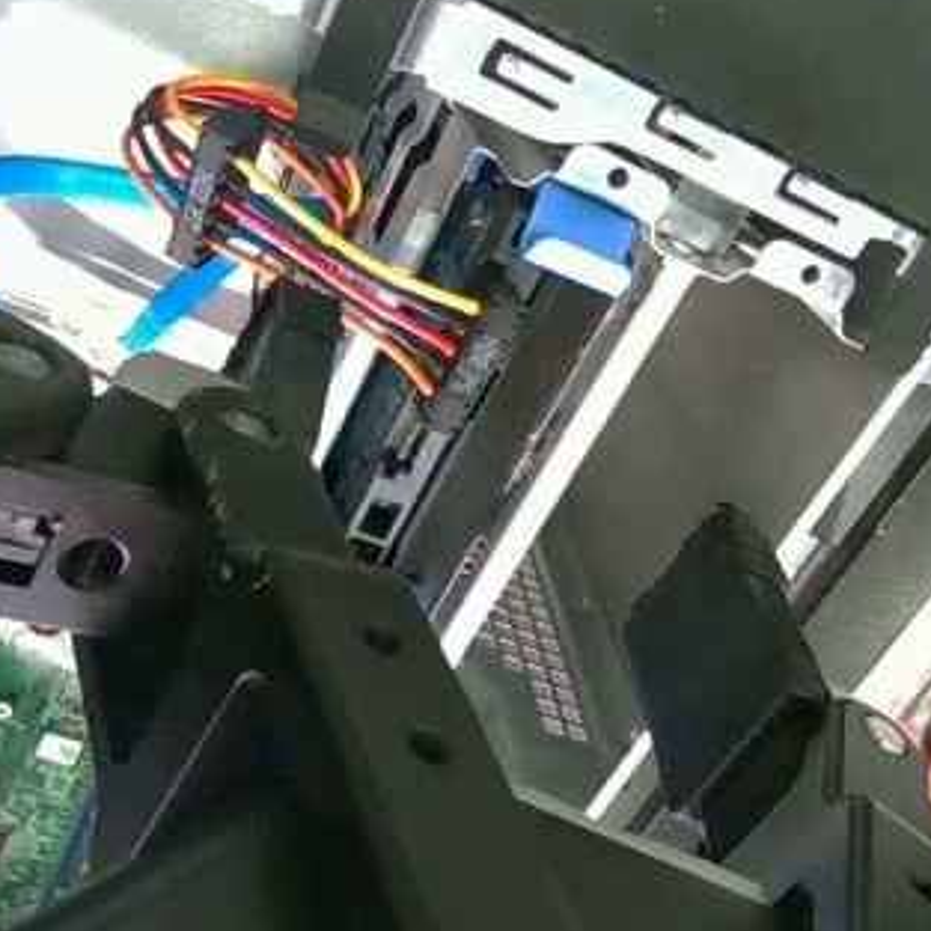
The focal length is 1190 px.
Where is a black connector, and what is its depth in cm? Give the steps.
Pixel: (233, 138)
Opposite edges: (173, 258), (246, 108)
Size in the image = √((246 - 173)² + (258 - 108)²) = 167 px
Real size ≈ 2.6 cm
Distance = focal length × real size / size in the image = 1190 × 2.6 / 167 = 18.5 cm
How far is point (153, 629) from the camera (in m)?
0.10
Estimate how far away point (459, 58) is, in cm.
15.3
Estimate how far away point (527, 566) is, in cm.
32.9
